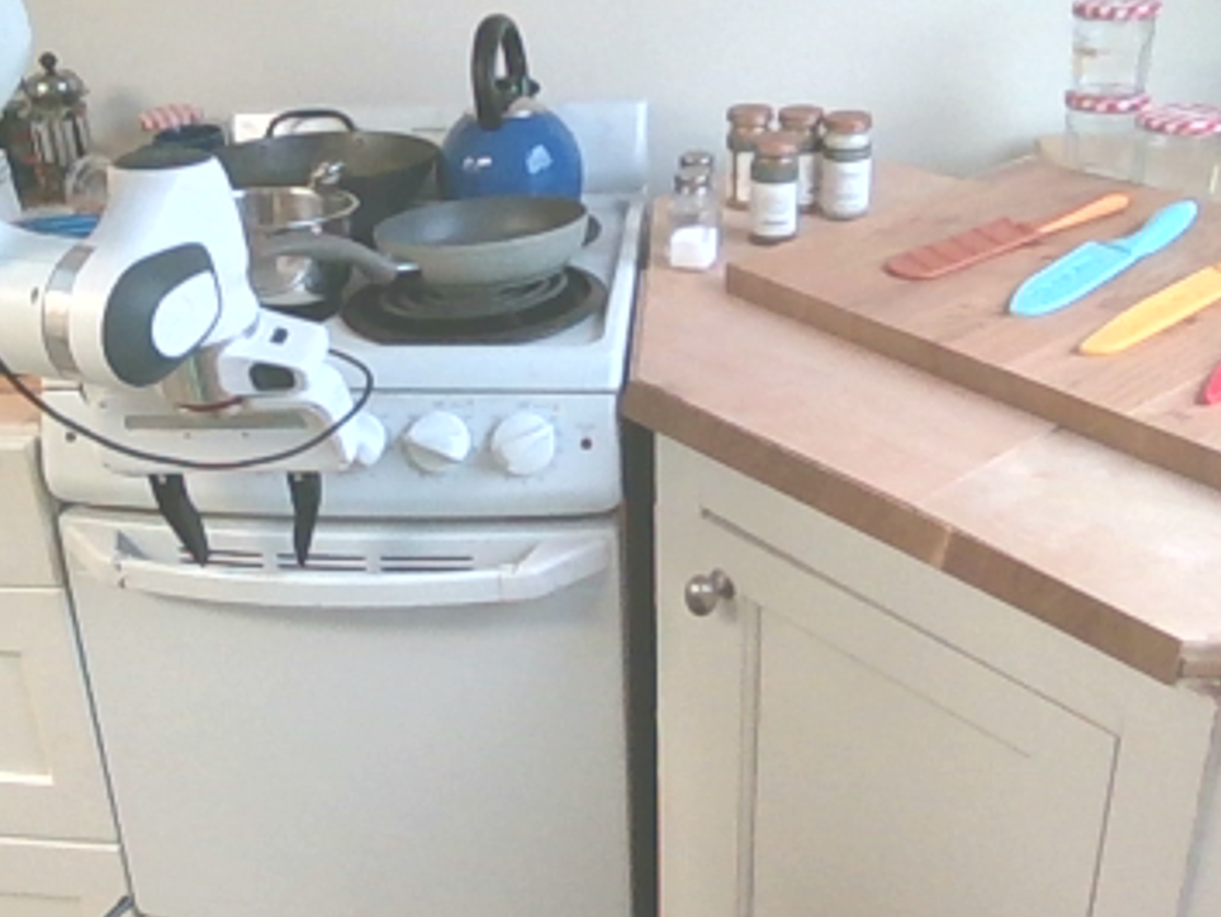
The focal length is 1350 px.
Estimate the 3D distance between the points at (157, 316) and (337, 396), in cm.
18.2
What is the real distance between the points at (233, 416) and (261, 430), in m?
0.02
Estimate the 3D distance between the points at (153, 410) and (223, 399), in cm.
6.4
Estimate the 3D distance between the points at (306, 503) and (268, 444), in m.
0.06
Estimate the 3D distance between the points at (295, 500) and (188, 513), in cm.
9.1
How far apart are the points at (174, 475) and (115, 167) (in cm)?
26.5
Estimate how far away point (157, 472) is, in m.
1.05
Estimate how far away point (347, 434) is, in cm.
99.6
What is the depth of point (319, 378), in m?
0.98
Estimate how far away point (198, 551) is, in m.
1.08
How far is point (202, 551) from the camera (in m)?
1.08
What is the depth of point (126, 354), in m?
0.84
